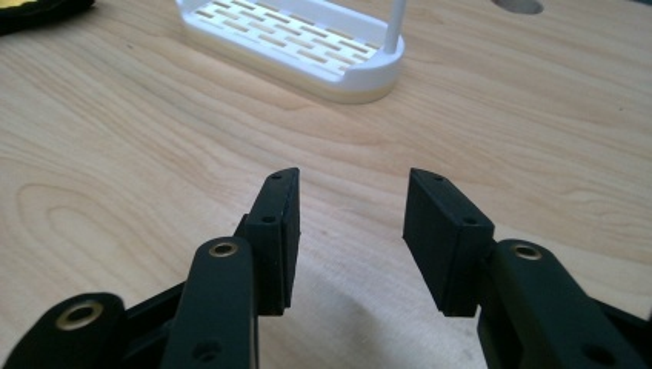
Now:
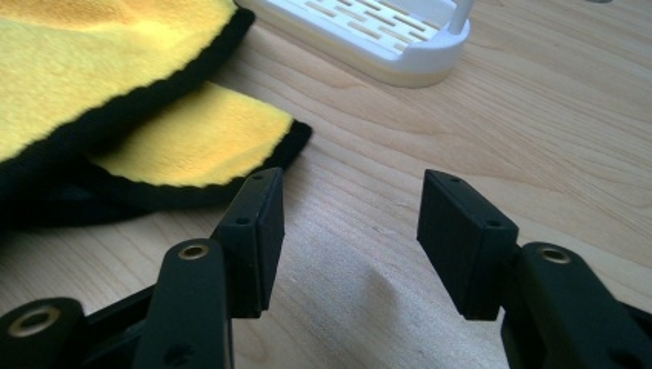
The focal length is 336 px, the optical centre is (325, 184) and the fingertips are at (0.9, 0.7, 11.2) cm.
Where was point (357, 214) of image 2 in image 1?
[307, 221]
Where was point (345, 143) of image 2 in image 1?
[295, 159]
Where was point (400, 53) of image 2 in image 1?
[344, 74]
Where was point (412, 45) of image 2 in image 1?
[354, 66]
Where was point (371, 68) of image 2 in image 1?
[319, 89]
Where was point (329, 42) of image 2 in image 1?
[280, 69]
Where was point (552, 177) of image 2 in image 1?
[486, 173]
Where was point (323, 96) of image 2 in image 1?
[276, 118]
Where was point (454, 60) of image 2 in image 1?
[396, 76]
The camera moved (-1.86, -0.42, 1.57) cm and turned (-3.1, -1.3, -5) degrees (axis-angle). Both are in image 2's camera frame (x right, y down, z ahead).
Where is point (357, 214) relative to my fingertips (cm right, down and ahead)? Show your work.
Same point in image 1: (307, 221)
Lens distortion: small
Without the rotation = (307, 221) rotated by (3.1, 1.3, 5) degrees = (312, 201)
Disparity in x = 312 - 357 = -45 px
Pixels from centre = 312 - 325 = -13 px
Depth = (focal length × move right - pixels from centre × move ahead) / disparity = (336 × (-1.86) - (-13) × 1.57) / (-45) = (-624.96 - (-20.41)) / (-45) = -604.55 / (-45) = 13.4 cm
Right of the camera = (x - centre x) × depth / focal length = (357 - 325) × 13.4 / 336 = 1.3 cm
Down from the camera = (y - centre y) × depth / focal length = (214 - 184) × 13.4 / 336 = 1.2 cm
Offset = (right, down, depth) - fingertips = (1.3, 1.2, 13.4) - (0.9, 0.7, 11.2) = (0.4, 0.5, 2.2) cm
Is that point where the fingertips would close? no
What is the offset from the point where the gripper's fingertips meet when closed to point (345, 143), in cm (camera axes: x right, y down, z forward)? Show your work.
Same point in image 1: (295, 159)
Lens distortion: small
Without the rotation = (295, 159) rotated by (3.1, 1.3, 5) degrees = (306, 139)
Disparity in x = 306 - 345 = -39 px
Pixels from centre = 306 - 325 = -19 px
Depth = (focal length × move right - pixels from centre × move ahead) / disparity = (336 × (-1.86) - (-19) × 1.57) / (-39) = (-624.96 - (-29.83)) / (-39) = -595.13 / (-39) = 15.3 cm
Right of the camera = (x - centre x) × depth / focal length = (345 - 325) × 15.3 / 336 = 0.9 cm
Down from the camera = (y - centre y) × depth / focal length = (143 - 184) × 15.3 / 336 = -1.9 cm
Offset = (right, down, depth) - fingertips = (0.9, -1.9, 15.3) - (0.9, 0.7, 11.2) = (0.0, -2.6, 4.1) cm
Is that point where the fingertips would close? no
